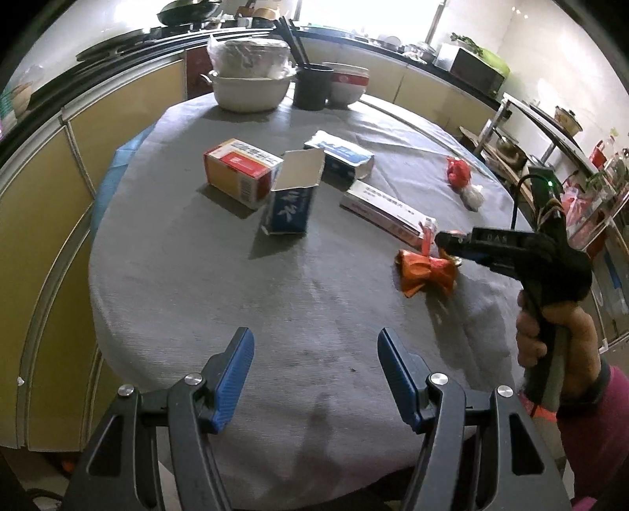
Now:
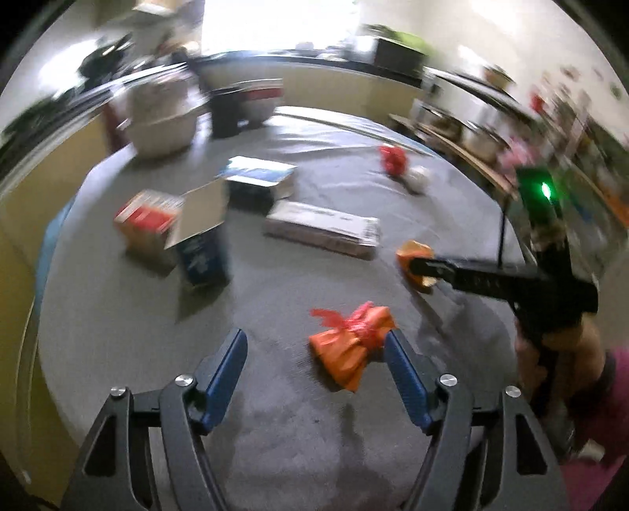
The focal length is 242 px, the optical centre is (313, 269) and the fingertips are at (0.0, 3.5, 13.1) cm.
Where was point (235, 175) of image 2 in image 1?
[324, 147]
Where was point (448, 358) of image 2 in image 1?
[465, 355]
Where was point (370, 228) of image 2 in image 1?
[429, 226]
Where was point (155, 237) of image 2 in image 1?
[247, 180]
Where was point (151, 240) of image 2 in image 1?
[242, 182]
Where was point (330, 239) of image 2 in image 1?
[394, 225]
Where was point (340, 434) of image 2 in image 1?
[368, 387]
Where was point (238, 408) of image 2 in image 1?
[289, 343]
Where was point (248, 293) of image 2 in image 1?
[319, 250]
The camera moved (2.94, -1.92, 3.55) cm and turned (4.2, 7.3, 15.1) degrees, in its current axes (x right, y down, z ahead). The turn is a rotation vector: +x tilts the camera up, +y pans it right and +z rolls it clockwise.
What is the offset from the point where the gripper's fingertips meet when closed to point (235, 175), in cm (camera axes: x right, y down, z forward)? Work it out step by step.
Match in image 1: (324, 147)
Lens distortion: too large to triangulate
Estimated depth ≈ 26.0 cm
Right of the camera ≈ -9.3 cm
Down from the camera ≈ -11.2 cm
From the fingertips = (right, down, depth) - fingertips = (-9.3, -11.2, 26.0) - (0.0, 3.5, 13.1) = (-9.3, -14.7, 12.9) cm
If I closed now, would that point be between the fingertips? no
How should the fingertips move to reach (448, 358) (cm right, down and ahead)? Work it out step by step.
Match in image 1: (465, 355)
Lens distortion: too large to triangulate
Estimated depth ≈ 18.7 cm
Right of the camera ≈ 12.5 cm
Down from the camera ≈ 8.2 cm
From the fingertips = (right, down, depth) - fingertips = (12.5, 8.2, 18.7) - (0.0, 3.5, 13.1) = (12.5, 4.7, 5.6) cm
If I closed now, would that point be between the fingertips? no
